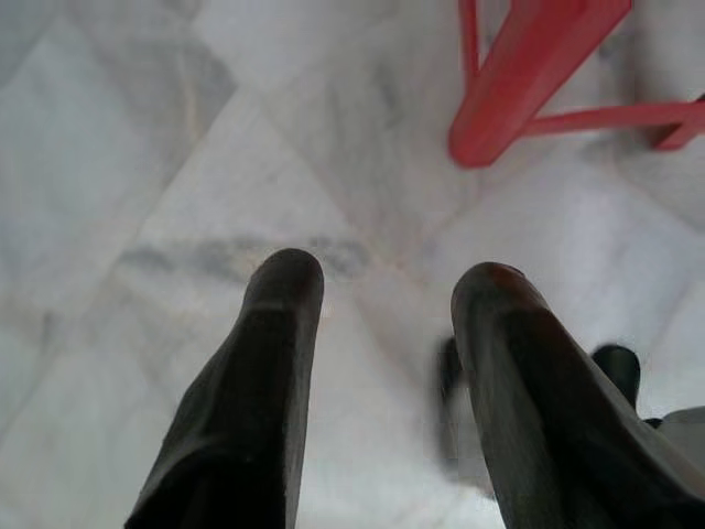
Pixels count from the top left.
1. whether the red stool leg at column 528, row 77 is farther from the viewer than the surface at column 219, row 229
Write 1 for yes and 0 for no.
0
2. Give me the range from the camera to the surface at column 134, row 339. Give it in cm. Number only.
68.5
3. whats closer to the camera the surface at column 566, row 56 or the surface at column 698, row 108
surface at column 566, row 56
